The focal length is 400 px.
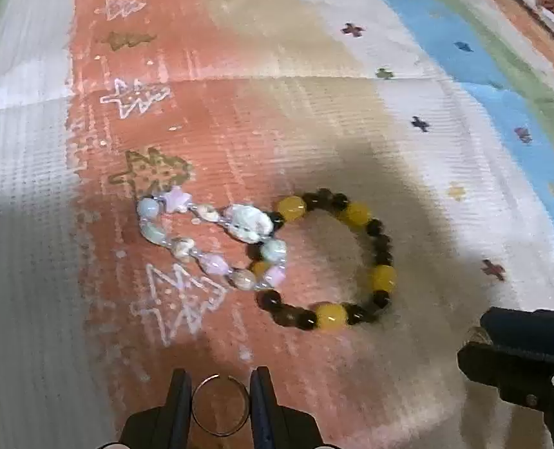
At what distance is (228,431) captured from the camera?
0.14 meters

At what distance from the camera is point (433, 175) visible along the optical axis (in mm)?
251

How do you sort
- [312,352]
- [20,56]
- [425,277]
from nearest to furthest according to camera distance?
[312,352] → [425,277] → [20,56]

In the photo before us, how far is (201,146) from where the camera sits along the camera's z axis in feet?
0.71

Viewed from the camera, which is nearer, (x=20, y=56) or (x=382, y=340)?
(x=382, y=340)

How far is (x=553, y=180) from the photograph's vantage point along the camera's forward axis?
302 millimetres

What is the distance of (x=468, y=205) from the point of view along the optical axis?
9.70 inches

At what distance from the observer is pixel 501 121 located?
317 millimetres

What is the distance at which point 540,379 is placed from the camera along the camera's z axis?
0.11 m

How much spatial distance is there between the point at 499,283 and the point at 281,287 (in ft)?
0.47

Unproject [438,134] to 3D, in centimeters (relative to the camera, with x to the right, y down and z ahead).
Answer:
(12.1, -7.0, 27.5)

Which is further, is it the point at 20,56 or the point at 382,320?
the point at 20,56

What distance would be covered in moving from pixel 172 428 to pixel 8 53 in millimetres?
296

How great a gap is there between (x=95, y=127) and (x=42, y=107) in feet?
0.14

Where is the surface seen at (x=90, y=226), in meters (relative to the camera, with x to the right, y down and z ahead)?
(-0.089, -0.001, 0.176)

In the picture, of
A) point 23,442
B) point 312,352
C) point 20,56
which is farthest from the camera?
point 20,56

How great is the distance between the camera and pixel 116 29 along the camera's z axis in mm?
265

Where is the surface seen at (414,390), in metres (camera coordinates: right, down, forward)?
(0.070, 0.078, 0.173)

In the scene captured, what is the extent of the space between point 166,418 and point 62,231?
127 mm

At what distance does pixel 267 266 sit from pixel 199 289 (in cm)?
3.2

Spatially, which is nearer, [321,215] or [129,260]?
[129,260]

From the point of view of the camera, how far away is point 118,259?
17.1 centimetres

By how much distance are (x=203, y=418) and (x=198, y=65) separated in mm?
220
